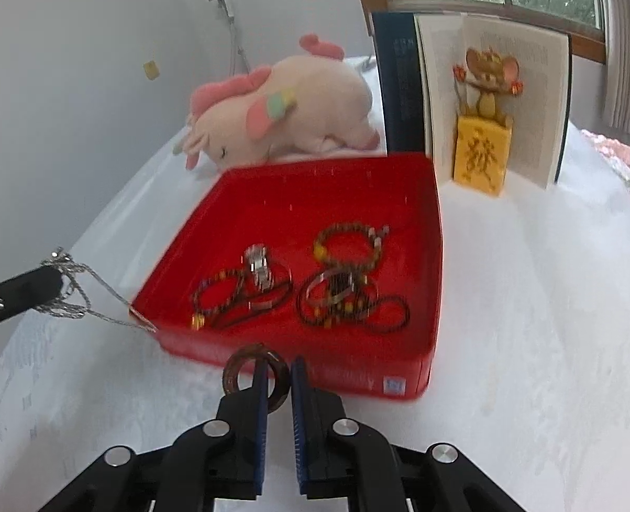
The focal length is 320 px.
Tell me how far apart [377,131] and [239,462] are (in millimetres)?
511

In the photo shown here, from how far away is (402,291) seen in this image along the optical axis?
280 mm

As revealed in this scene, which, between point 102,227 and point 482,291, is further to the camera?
point 102,227

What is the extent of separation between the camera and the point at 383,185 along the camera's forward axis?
0.352m

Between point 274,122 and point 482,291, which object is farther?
point 274,122

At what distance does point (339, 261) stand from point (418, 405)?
0.510 ft

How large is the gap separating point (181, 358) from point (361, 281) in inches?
7.25

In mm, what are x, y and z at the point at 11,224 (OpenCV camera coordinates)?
(-1054, -146, 752)

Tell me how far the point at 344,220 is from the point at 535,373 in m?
0.256

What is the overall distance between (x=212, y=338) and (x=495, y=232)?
0.296 metres

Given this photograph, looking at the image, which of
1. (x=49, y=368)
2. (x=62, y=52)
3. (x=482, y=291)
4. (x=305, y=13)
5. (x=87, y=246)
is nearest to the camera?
(x=482, y=291)

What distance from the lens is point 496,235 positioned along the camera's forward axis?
0.304 m

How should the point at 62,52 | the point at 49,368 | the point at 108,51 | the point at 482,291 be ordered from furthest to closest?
the point at 108,51 → the point at 62,52 → the point at 49,368 → the point at 482,291

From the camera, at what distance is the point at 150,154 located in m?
1.354

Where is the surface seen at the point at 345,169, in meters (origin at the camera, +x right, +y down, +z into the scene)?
(0.036, -0.097, 0.351)

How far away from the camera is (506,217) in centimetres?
32.0

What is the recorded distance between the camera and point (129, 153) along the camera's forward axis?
1237 millimetres

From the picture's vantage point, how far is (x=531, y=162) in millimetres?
342

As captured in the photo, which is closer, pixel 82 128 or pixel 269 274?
pixel 269 274

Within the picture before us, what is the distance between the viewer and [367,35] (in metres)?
1.445

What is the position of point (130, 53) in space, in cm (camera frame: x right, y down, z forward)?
(-81.8, -98.5, 110.3)

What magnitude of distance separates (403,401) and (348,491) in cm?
16.6

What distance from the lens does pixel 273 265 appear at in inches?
13.31
